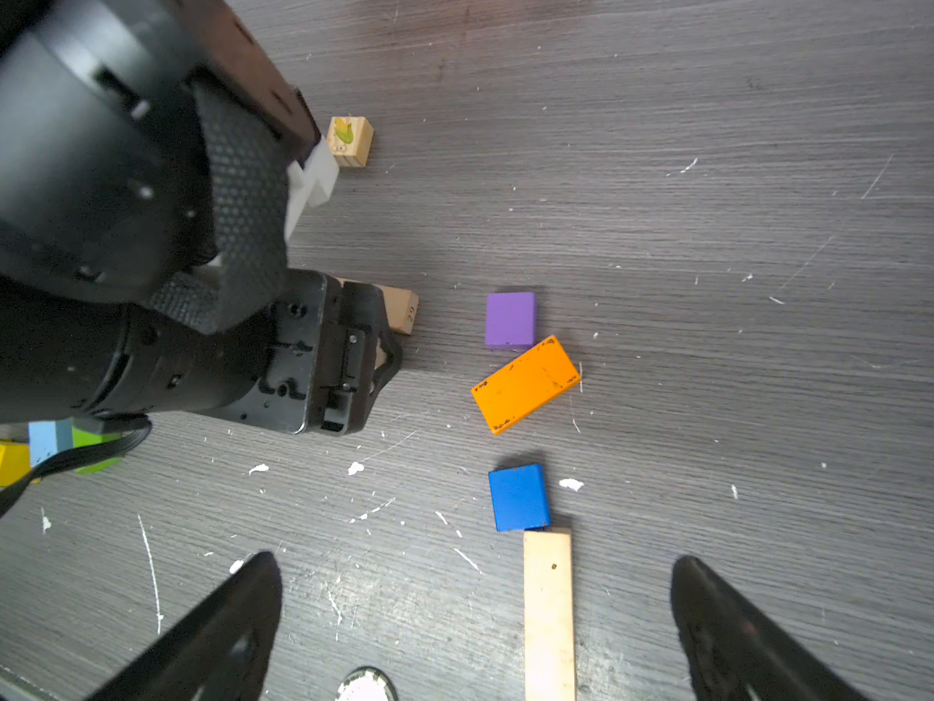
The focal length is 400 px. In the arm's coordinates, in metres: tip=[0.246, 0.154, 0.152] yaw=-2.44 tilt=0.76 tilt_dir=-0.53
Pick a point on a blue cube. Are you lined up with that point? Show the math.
Blue cube: pixel (517, 485)
Spot straight below the gripper: (549, 504)
Error right in the picture ≈ -0.017 m
Error up in the picture ≈ 0.009 m
Picture right, in the arm's axes = (cos(yaw), sin(yaw)) = (cos(-2.44), sin(-2.44)) = (-0.764, -0.645)
Picture up, in the arm's axes = (-sin(yaw), cos(yaw)) = (0.645, -0.764)
Move = error right * picture right + error up * picture up = -0.017 * (-0.764, -0.645) + 0.009 * (0.645, -0.764) = (0.019, 0.004) m
Target = tip + move = (0.246, 0.154) + (0.019, 0.004) = (0.265, 0.158) m
Distance to move = sqrt(0.019^2 + 0.004^2) = 0.019 m
Lined up (within 0.02 m)? 0.019 < 0.02, so yes
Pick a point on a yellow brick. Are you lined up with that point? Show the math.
Yellow brick: pixel (2, 463)
Spot straight below the gripper: (549, 504)
Error right in the picture ≈ -0.424 m
Error up in the picture ≈ 0.020 m
Picture right, in the arm's axes = (cos(yaw), sin(yaw)) = (cos(-2.44), sin(-2.44)) = (-0.764, -0.645)
Picture up, in the arm's axes = (-sin(yaw), cos(yaw)) = (0.645, -0.764)
Move = error right * picture right + error up * picture up = -0.424 * (-0.764, -0.645) + 0.020 * (0.645, -0.764) = (0.337, 0.258) m
Target = tip + move = (0.246, 0.154) + (0.337, 0.258) = (0.583, 0.412) m
Distance to move = sqrt(0.337^2 + 0.258^2) = 0.424 m
Lined up (within 0.02 m)? 0.424 >= 0.02, so no
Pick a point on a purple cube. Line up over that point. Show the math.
Purple cube: pixel (509, 333)
Spot straight below the gripper: (549, 504)
Error right in the picture ≈ -0.019 m
Error up in the picture ≈ 0.089 m
Picture right, in the arm's axes = (cos(yaw), sin(yaw)) = (cos(-2.44), sin(-2.44)) = (-0.764, -0.645)
Picture up, in the arm's axes = (-sin(yaw), cos(yaw)) = (0.645, -0.764)
Move = error right * picture right + error up * picture up = -0.019 * (-0.764, -0.645) + 0.089 * (0.645, -0.764) = (0.072, -0.056) m
Target = tip + move = (0.246, 0.154) + (0.072, -0.056) = (0.318, 0.098) m
Distance to move = sqrt(0.072^2 + (-0.056)^2) = 0.091 m
Lined up before the move (within 0.02 m)? 0.091 >= 0.02, so no
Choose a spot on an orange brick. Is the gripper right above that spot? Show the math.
Orange brick: pixel (541, 375)
Spot straight below the gripper: (549, 504)
Error right in the picture ≈ -0.001 m
Error up in the picture ≈ 0.065 m
Picture right, in the arm's axes = (cos(yaw), sin(yaw)) = (cos(-2.44), sin(-2.44)) = (-0.764, -0.645)
Picture up, in the arm's axes = (-sin(yaw), cos(yaw)) = (0.645, -0.764)
Move = error right * picture right + error up * picture up = -0.001 * (-0.764, -0.645) + 0.065 * (0.645, -0.764) = (0.043, -0.049) m
Target = tip + move = (0.246, 0.154) + (0.043, -0.049) = (0.289, 0.105) m
Distance to move = sqrt(0.043^2 + (-0.049)^2) = 0.065 m
Lined up (within 0.02 m)? 0.065 >= 0.02, so no
